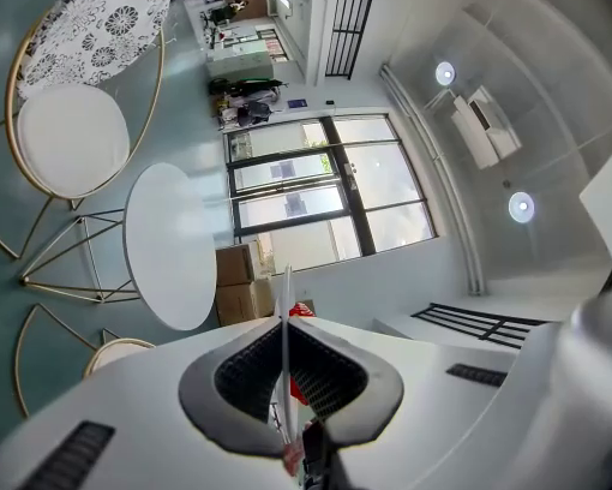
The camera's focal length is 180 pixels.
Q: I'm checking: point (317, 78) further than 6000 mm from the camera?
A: no
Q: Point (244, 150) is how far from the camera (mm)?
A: 3539 mm
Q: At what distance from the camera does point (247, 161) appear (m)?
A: 3.439 m
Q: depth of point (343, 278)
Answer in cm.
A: 317.3 cm
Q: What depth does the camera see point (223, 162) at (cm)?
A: 324.1 cm
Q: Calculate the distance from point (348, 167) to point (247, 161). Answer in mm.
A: 2173 mm
